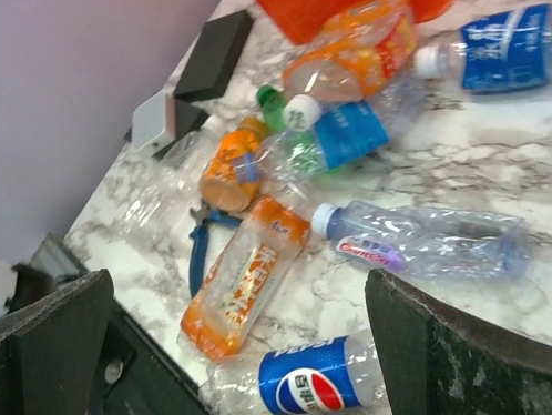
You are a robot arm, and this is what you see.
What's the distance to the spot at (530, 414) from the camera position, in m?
0.061 metres.

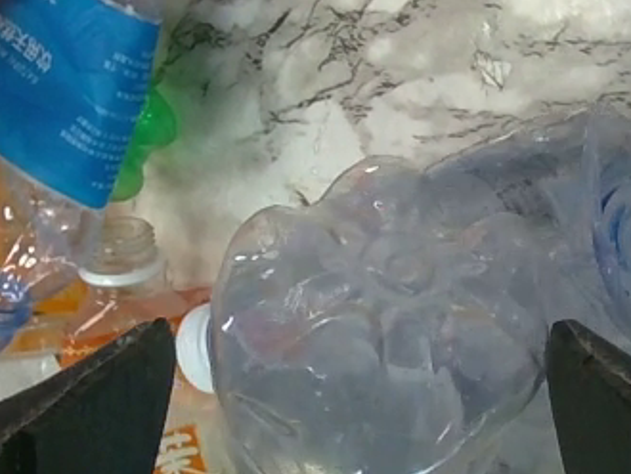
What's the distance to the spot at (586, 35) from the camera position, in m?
0.164 metres.

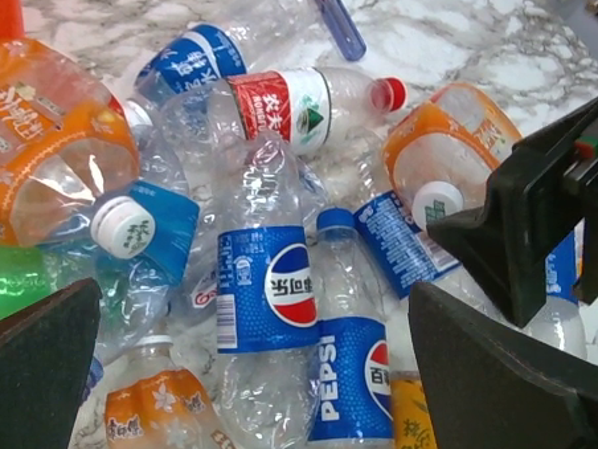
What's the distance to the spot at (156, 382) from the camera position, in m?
0.286 metres.

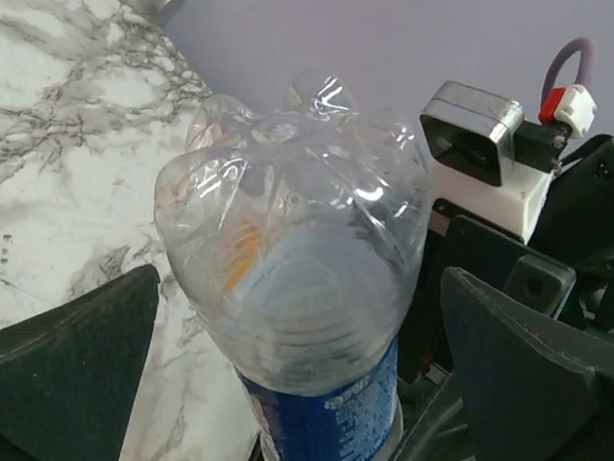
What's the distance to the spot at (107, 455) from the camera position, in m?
0.118 metres.

